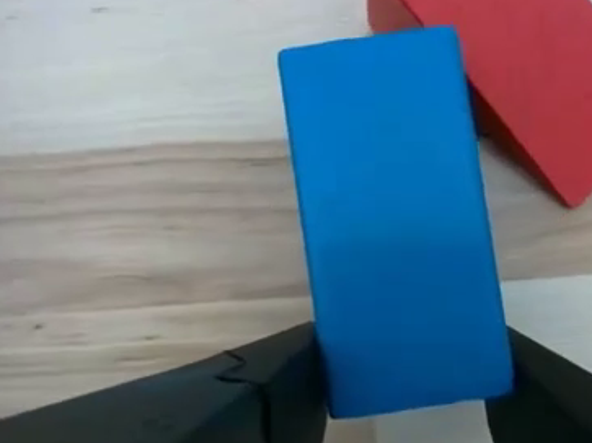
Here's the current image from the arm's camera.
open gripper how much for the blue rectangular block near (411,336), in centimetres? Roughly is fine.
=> 3 centimetres.
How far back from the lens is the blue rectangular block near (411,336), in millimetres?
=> 83 millimetres.
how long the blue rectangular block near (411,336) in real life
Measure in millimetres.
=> 58 millimetres.
